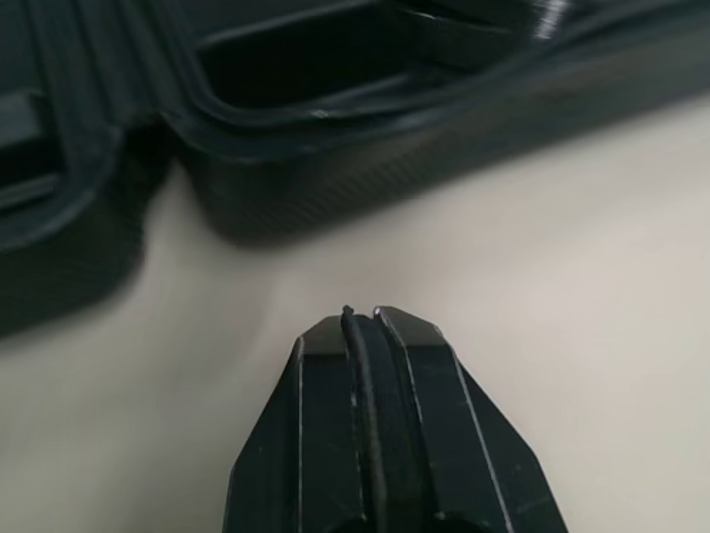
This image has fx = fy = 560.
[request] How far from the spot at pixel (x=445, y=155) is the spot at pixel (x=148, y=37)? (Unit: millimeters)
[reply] They're about 60 millimeters apart.
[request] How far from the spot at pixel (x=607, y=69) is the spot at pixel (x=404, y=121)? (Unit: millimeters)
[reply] They're about 44 millimeters apart.
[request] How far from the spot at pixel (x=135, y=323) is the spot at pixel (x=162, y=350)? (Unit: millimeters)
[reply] They're about 8 millimeters apart.
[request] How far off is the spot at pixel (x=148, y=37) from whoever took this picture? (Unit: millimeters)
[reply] 104 millimeters.
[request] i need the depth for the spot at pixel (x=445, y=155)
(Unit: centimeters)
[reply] Close to 10.8 centimeters.
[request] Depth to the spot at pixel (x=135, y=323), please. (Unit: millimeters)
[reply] About 99 millimeters.
